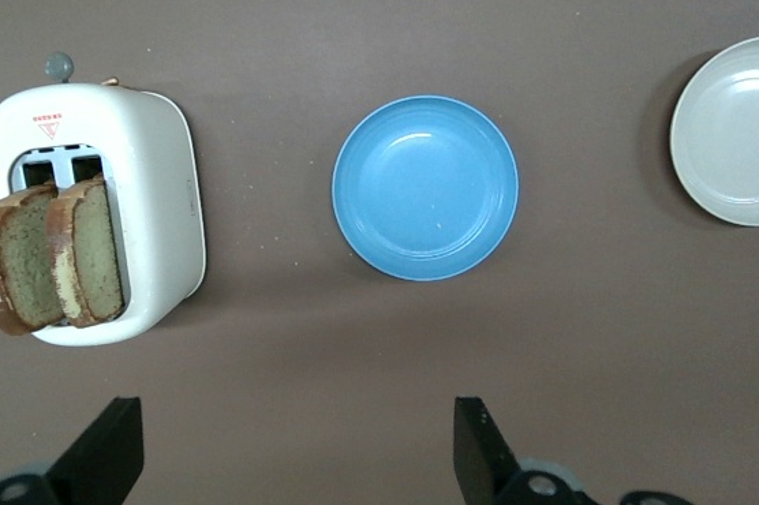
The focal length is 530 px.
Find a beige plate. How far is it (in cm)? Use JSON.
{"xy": [729, 130], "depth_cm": 55.6}
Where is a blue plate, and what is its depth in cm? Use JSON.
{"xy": [426, 190], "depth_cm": 58.0}
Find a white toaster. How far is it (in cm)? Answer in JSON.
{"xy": [153, 217], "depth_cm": 45.1}
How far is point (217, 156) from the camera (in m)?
0.589
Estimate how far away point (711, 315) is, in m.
0.595
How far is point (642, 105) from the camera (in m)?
0.570
